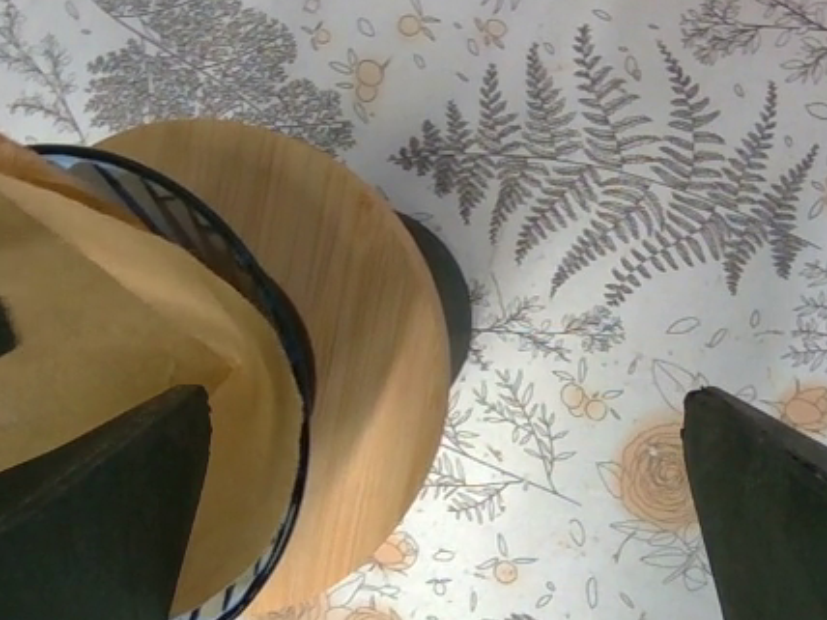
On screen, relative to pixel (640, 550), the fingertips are higher.
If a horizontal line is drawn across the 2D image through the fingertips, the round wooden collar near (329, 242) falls above it.
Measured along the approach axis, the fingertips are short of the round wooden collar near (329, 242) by 2 inches.
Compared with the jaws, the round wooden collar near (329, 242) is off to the left.
